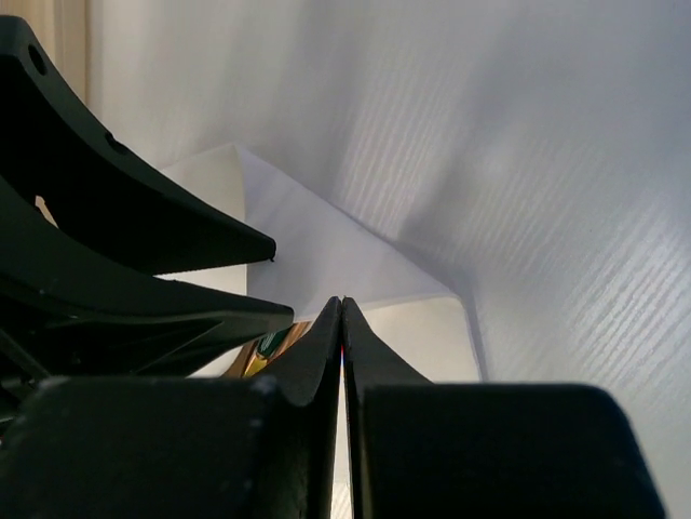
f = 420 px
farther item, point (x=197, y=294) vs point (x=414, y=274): point (x=414, y=274)
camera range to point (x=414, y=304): 8 in
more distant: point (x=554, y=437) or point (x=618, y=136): point (x=618, y=136)
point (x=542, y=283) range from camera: 7 in
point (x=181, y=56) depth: 9 in
